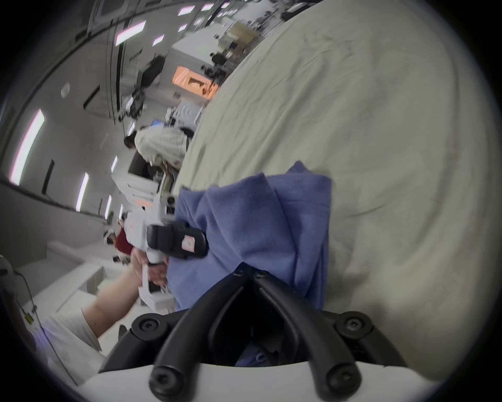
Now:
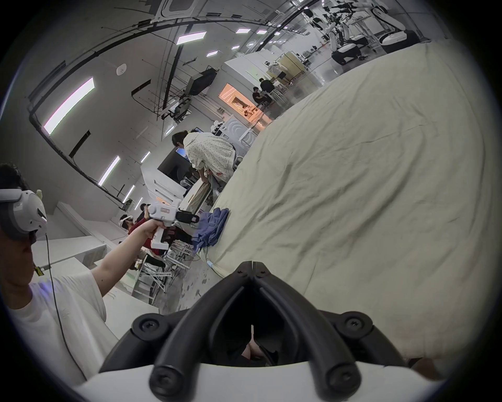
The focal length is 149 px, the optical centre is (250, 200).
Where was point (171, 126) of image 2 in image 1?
[131, 124]
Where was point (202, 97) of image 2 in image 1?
[155, 87]
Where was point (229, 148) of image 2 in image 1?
[180, 135]
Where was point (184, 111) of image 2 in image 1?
[140, 106]
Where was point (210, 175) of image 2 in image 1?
[169, 167]
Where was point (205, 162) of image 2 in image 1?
[161, 155]
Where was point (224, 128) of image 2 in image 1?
[178, 114]
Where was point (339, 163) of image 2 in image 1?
[245, 131]
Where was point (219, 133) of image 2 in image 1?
[173, 120]
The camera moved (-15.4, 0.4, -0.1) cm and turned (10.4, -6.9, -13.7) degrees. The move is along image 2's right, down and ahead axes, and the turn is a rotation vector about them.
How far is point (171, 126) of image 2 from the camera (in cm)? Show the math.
Same point in image 1: (131, 124)
Lens distortion: too large to triangulate
Estimated depth ≈ 697.1 cm
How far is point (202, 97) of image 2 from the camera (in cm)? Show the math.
Same point in image 1: (155, 87)
Lens distortion: too large to triangulate
Estimated depth ≈ 651.6 cm
